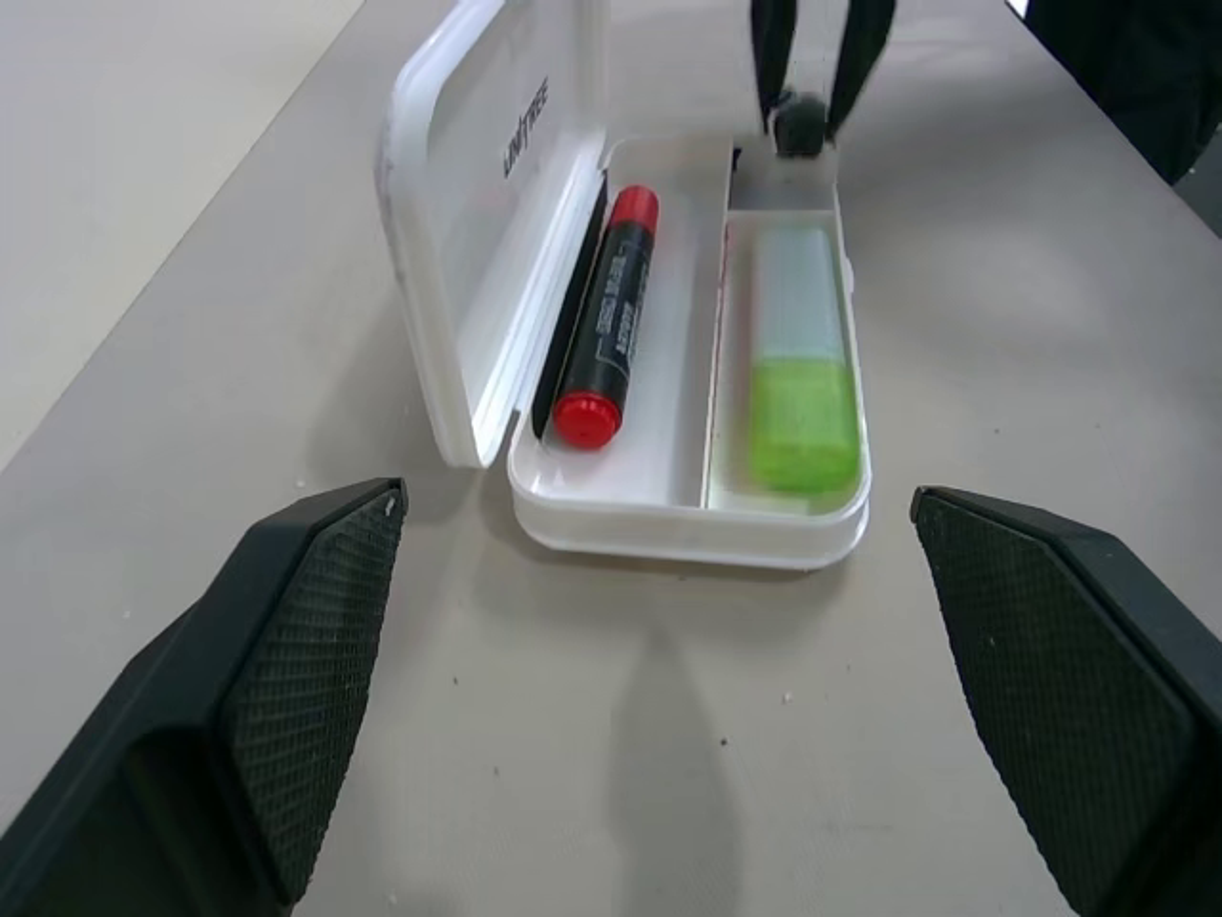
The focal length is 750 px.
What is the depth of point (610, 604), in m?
0.178
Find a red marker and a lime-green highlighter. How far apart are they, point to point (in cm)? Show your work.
Red marker: at (587, 415), depth ~ 20.2 cm
Lime-green highlighter: at (804, 392), depth ~ 20.1 cm
Difference in the image plane ~ 5.8 cm
Depth difference = 20.2 - 20.1 = 0.1 cm
Total distance = sqrt(difference in the image plane**2 + depth difference**2) = sqrt(5.8**2 + 0.1**2) = 5.8 cm
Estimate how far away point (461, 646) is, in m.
0.174
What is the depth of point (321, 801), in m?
0.073
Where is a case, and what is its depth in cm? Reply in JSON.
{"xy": [506, 142], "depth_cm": 20.2}
